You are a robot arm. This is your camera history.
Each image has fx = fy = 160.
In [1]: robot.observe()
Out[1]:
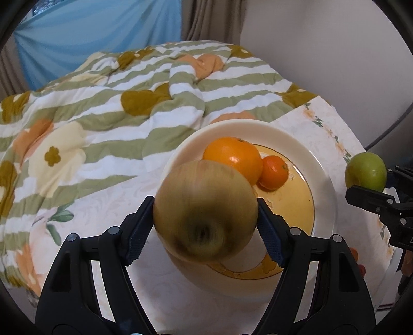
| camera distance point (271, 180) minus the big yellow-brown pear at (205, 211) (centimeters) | 7.7 |
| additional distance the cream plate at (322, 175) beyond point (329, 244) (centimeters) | 10.5 |
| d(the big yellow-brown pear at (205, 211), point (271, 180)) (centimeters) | 10.4 |
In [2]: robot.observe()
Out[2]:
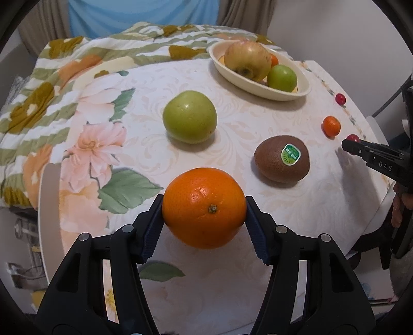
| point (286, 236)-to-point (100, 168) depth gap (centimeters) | 8.3 |
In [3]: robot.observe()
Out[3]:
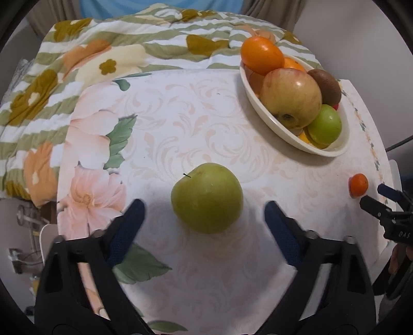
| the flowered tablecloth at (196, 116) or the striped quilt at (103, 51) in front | flowered tablecloth |
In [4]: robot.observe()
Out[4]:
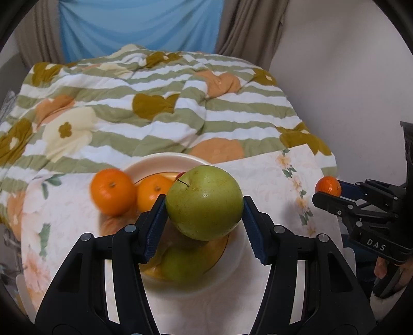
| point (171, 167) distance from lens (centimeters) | 23.9 |
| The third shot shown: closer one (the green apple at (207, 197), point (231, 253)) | green apple at (207, 197) |
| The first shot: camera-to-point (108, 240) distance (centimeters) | 5.9 |
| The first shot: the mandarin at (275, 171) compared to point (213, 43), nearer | mandarin at (275, 171) |
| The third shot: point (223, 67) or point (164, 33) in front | point (223, 67) |
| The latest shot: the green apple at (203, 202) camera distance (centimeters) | 9.3 |
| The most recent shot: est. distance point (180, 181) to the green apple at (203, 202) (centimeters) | 2.2 |
